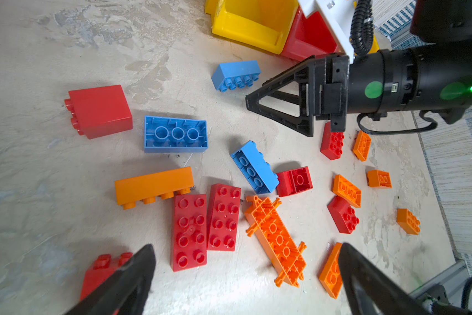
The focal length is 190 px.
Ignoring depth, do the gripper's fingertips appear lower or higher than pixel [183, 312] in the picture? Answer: In the picture, the gripper's fingertips appear higher than pixel [183, 312].
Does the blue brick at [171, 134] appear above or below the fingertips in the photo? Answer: The blue brick at [171, 134] appears above the fingertips in the photo.
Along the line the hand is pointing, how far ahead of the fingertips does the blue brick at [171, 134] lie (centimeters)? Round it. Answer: About 12 centimeters.
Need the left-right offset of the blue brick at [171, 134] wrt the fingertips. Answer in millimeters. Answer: 81 millimeters to the left, approximately.
